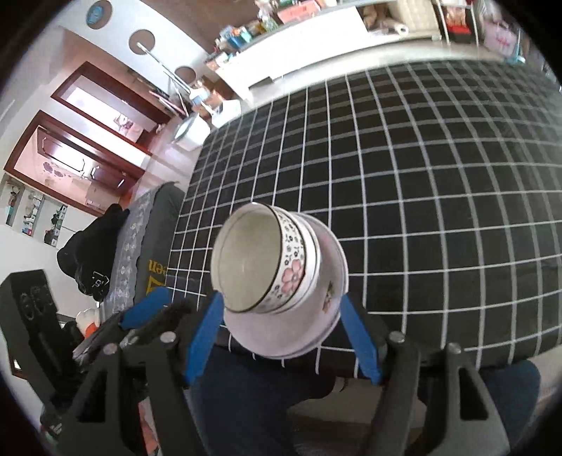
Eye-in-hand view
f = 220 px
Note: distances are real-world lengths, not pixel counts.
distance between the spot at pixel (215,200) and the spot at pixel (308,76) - 52 inches
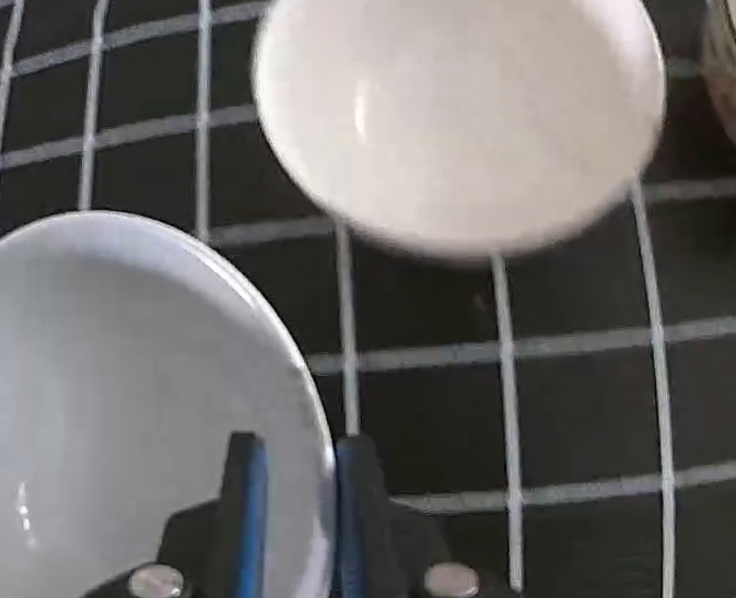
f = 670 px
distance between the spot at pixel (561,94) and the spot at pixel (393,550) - 6 inches
